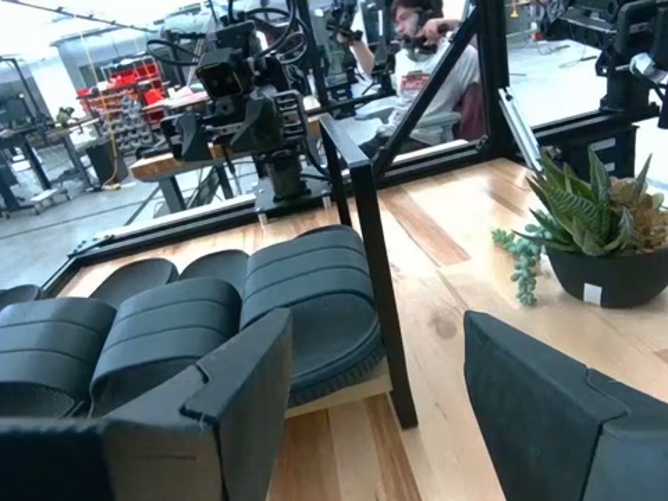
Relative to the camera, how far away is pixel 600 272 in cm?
33.2

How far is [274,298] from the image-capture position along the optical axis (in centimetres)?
28.3

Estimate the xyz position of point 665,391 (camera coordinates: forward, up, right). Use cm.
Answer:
(27.4, -8.9, 20.8)

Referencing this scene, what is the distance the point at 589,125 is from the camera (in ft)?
2.562

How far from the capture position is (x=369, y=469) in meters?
0.277

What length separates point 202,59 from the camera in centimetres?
55.9

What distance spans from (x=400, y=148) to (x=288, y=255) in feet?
1.567

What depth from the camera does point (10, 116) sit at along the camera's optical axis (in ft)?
14.896

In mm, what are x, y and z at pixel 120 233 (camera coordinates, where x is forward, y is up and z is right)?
(824, 31, -388)

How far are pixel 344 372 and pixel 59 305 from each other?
224mm

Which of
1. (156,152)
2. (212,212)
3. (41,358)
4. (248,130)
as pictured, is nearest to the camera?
(41,358)

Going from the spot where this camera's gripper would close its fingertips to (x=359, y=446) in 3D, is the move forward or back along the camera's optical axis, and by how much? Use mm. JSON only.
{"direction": "forward", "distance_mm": 186}

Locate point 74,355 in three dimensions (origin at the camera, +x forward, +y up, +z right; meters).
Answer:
(0.302, -0.070, -0.173)

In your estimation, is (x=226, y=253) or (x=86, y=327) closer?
(x=86, y=327)

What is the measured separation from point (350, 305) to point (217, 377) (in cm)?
20.6

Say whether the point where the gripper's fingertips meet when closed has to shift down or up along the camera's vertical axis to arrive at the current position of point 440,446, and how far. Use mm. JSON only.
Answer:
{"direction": "down", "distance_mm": 103}

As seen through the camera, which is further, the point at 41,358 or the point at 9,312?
the point at 9,312

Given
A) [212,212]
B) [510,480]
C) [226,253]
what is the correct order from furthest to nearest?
[212,212] > [226,253] > [510,480]

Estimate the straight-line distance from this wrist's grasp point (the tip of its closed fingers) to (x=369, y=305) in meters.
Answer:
0.166

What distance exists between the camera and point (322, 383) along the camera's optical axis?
239 mm

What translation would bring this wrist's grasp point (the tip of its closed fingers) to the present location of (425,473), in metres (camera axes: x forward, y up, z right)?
(0.155, -0.113, 0.042)

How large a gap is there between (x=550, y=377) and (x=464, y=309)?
34.6cm

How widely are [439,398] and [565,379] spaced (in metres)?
0.264

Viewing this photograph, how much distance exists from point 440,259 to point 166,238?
0.476 metres

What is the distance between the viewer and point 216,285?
0.310m

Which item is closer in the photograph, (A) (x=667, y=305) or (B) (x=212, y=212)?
(A) (x=667, y=305)

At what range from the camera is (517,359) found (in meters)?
0.076
